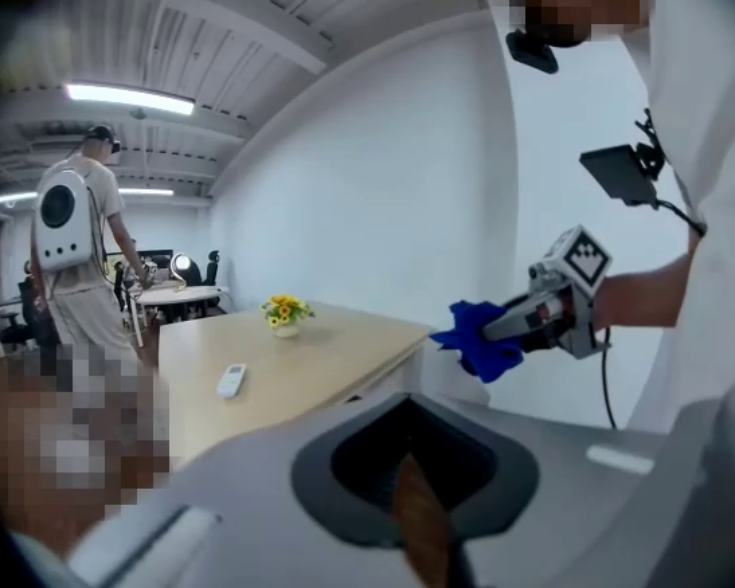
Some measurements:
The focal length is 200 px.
In the real scene, the surface at (336, 138) and the remote near (233, 379) are separated by 1.496 m, point to point.
From the look of it, the surface at (411, 137) is 0.879 m from the camera.
The remote near (233, 379) lies at roughly 0.483 m from the camera.
Between the surface at (356, 223) and the surface at (225, 189), the one lying at greater depth is the surface at (225, 189).
The camera depth at the surface at (448, 247) is 0.851 m.
The camera sees the surface at (411, 223) at a depth of 0.949 m.
Along the camera's viewing axis, the surface at (333, 305) is 1.382 m out.
In the real scene, the surface at (448, 247) and the surface at (356, 223) are separated by 0.577 m, point to point.
